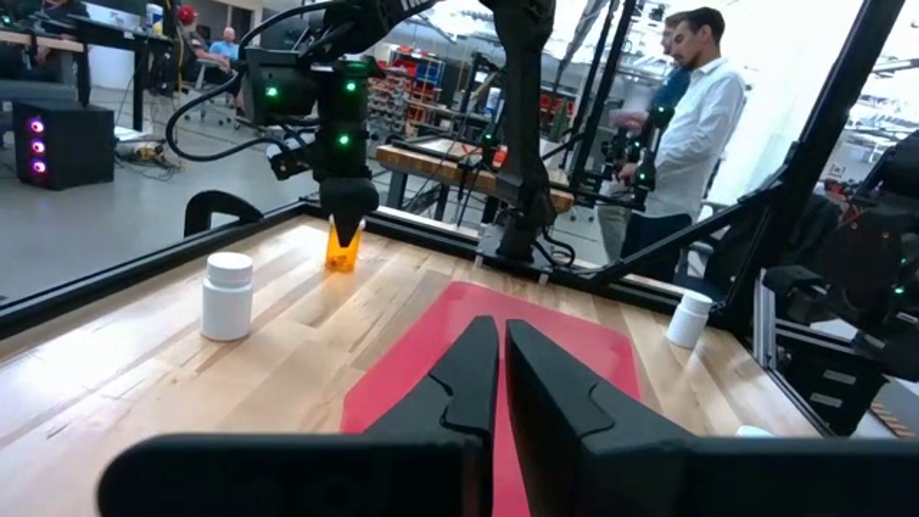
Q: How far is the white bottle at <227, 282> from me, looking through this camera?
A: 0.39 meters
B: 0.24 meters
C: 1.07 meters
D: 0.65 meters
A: A
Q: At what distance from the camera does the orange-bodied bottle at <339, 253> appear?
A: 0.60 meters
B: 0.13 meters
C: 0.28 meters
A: A
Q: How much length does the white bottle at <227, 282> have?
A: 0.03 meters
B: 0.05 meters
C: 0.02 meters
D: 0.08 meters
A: D
